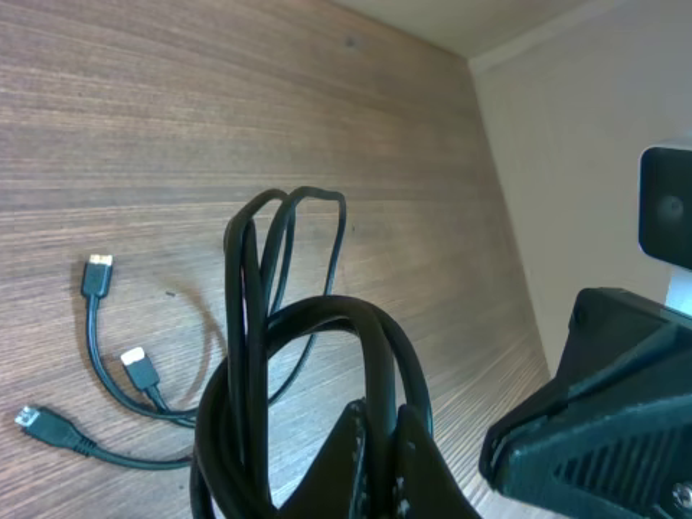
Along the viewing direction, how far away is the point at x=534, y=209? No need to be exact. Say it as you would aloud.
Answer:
eighty centimetres
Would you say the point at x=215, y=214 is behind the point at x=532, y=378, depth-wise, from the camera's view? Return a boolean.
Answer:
false
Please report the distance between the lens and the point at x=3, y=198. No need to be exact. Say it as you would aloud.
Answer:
twenty-nine centimetres
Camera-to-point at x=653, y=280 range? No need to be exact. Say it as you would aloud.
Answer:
seventy centimetres
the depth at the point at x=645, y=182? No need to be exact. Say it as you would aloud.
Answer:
fifteen centimetres
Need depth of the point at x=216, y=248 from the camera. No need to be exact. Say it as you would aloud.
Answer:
thirty-eight centimetres
